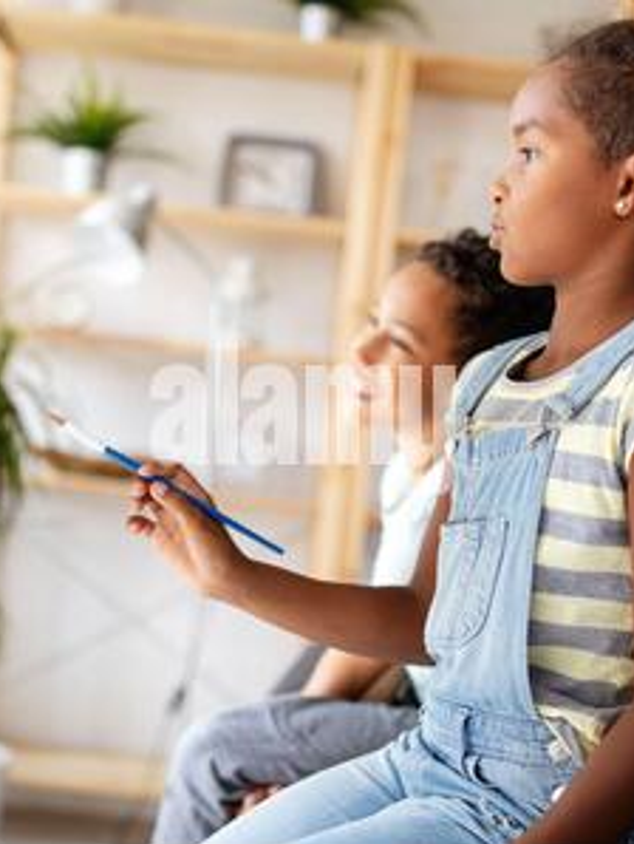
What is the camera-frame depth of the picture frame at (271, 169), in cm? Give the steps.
Opposite edges: (220, 172), (325, 172)
Real size parallel to the image plane ~ 25.7 cm
Size in pixels = 325 - 220 = 105 px
Focal length ~ 1370 px
Depth = focal length * real size / size in pixels = 1370 * 25.7 / 105 = 335.3 cm
